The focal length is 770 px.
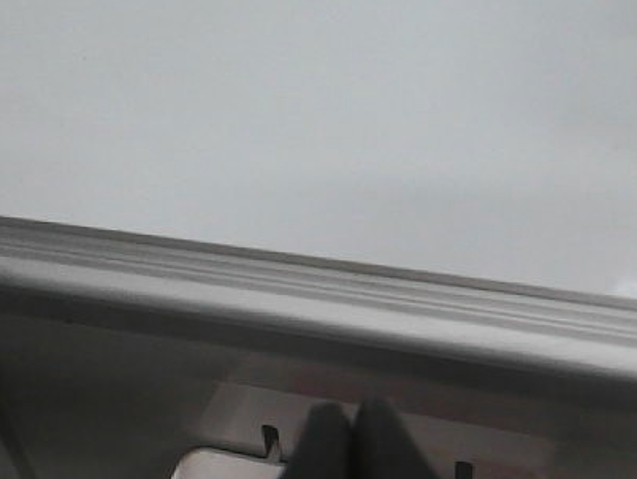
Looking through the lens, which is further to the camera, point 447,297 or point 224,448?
point 224,448

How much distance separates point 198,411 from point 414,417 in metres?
0.09

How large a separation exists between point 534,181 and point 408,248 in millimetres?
38

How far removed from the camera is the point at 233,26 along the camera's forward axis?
225 mm

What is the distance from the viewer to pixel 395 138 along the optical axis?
212 mm

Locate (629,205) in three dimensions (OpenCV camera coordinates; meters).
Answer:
(0.080, -0.009, 0.195)

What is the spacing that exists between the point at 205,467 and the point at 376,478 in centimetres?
26.4

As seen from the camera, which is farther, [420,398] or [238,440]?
[238,440]

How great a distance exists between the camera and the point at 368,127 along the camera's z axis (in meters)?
0.21

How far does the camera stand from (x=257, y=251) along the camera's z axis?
0.22m

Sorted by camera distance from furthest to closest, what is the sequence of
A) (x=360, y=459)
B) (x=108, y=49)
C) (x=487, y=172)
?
1. (x=108, y=49)
2. (x=487, y=172)
3. (x=360, y=459)

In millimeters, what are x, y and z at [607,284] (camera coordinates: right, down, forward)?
(73, 11, 194)

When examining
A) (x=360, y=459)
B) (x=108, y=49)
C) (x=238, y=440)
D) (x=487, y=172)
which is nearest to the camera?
(x=360, y=459)

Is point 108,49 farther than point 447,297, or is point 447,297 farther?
point 108,49

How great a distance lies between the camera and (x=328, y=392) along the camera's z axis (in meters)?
0.25

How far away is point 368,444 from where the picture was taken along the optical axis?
97 mm

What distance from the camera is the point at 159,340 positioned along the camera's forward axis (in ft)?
0.82

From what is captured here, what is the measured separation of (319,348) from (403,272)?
0.112ft

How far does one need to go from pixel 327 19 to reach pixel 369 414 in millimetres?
140

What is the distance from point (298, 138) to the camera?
218mm

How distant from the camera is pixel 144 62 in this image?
23.1 cm

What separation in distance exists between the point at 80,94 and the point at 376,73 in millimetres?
90

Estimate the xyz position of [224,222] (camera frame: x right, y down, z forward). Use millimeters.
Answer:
(-27, -5, 223)
